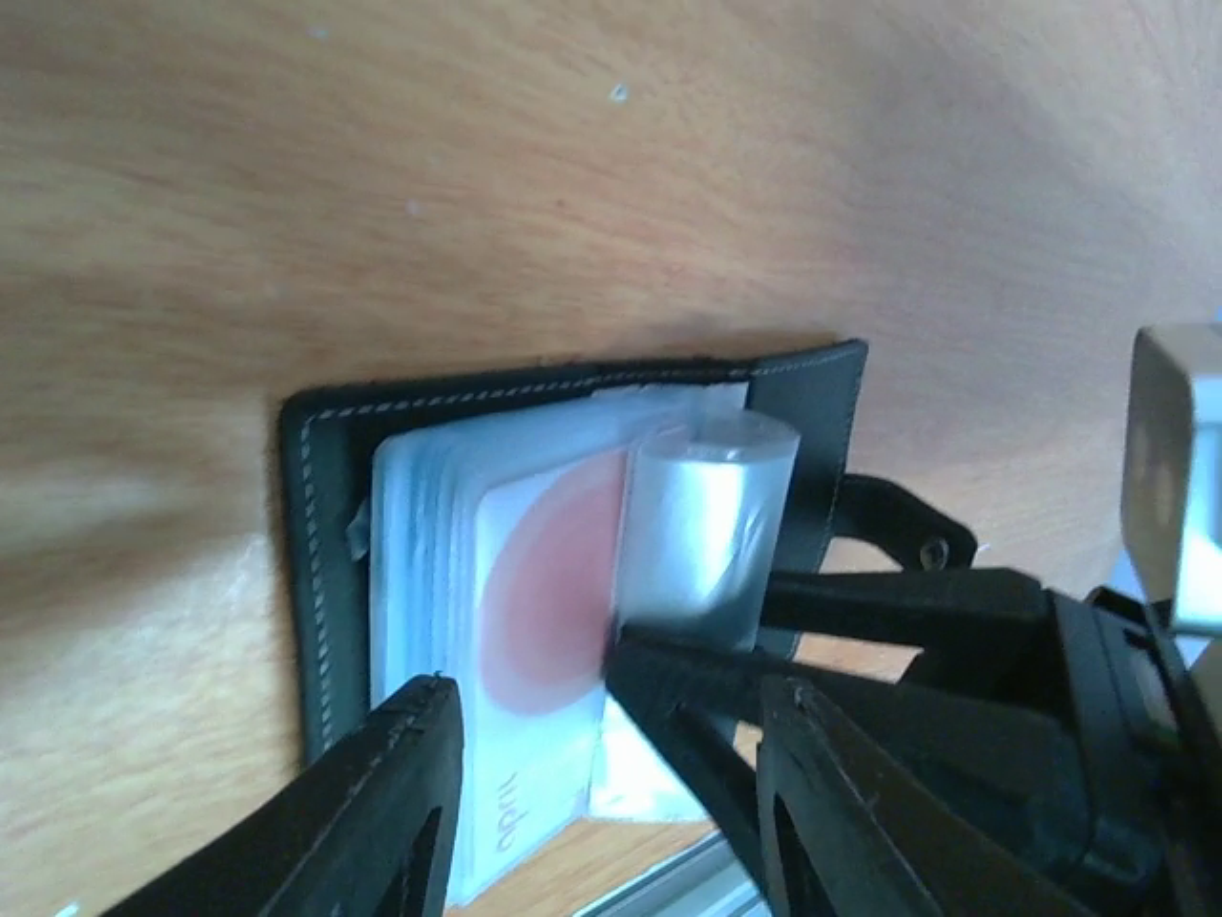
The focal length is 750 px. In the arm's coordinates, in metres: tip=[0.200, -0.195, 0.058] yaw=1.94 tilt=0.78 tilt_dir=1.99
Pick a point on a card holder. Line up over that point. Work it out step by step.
Card holder: pixel (333, 428)
Going straight down, the gripper lands at: (460, 605)
Gap right in the picture ≈ -0.011 m
Gap up in the picture ≈ 0.030 m
Picture right, in the arm's axes = (cos(yaw), sin(yaw)) = (cos(1.94), sin(1.94)) = (-0.361, 0.933)
Picture up, in the arm's axes = (-sin(yaw), cos(yaw)) = (-0.933, -0.361)
Move = gap right · picture right + gap up · picture up = -0.011 · (-0.361, 0.933) + 0.030 · (-0.933, -0.361) = (-0.024, -0.021) m
New position = tip + move = (0.200, -0.195) + (-0.024, -0.021) = (0.176, -0.216) m
Length of the move = √((-0.024)² + (-0.021)²) = 0.032 m
Lined up before moving (within 0.02 m)? 0.032 ≥ 0.02, so no
